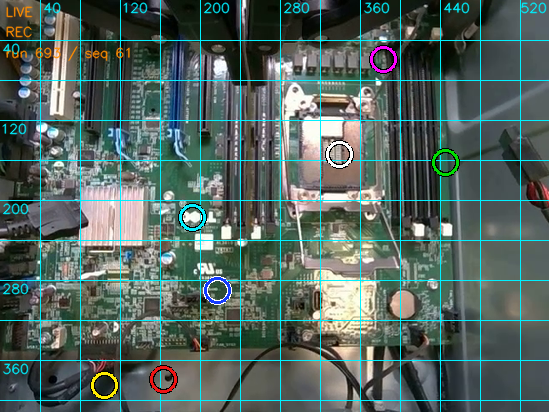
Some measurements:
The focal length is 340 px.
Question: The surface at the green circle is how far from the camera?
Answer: About 261 mm.

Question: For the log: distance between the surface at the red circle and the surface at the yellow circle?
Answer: About 41 mm.

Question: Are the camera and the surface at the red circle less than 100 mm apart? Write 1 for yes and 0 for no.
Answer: 0

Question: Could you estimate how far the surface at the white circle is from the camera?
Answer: About 257 mm.

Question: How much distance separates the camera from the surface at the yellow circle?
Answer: About 241 mm.

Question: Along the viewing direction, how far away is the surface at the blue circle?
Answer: About 244 mm.

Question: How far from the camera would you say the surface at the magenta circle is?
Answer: About 267 mm.

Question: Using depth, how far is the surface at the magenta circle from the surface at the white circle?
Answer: About 87 mm.

